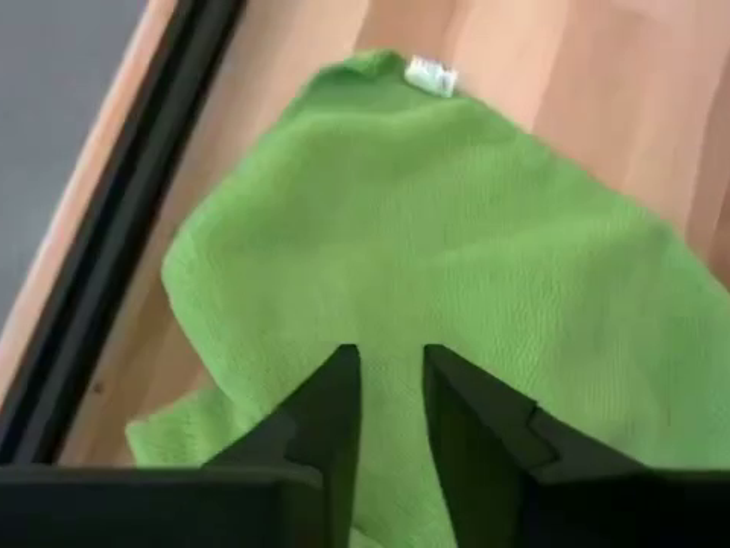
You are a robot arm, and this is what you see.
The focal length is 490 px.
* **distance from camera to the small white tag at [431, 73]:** 22 cm
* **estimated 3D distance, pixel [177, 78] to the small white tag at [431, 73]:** 11 cm
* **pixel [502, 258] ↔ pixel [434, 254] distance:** 3 cm
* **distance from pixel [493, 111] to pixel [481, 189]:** 4 cm
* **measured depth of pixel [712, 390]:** 19 cm
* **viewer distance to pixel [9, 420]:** 18 cm
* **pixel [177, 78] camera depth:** 20 cm
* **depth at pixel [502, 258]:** 20 cm
